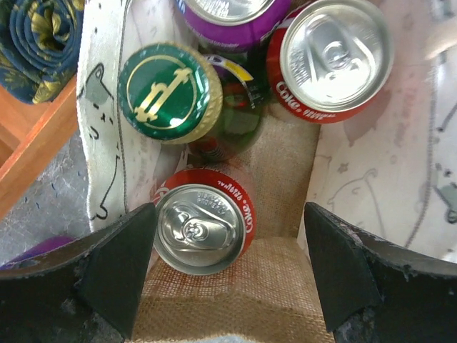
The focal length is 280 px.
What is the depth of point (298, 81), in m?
0.14
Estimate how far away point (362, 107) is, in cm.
14.4
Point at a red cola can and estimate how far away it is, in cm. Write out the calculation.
Pixel: (207, 221)
Endpoints: (200, 167), (208, 273)
Size in the image = sqrt((208 - 200)^2 + (273 - 167)^2) = 106 px
Actual size ≈ 6.0 cm
Depth = focal length * actual size / size in the image = 280 * 6.0 / 106 = 15.8 cm
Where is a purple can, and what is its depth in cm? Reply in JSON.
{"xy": [229, 26], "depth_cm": 13.8}
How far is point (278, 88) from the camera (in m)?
0.15
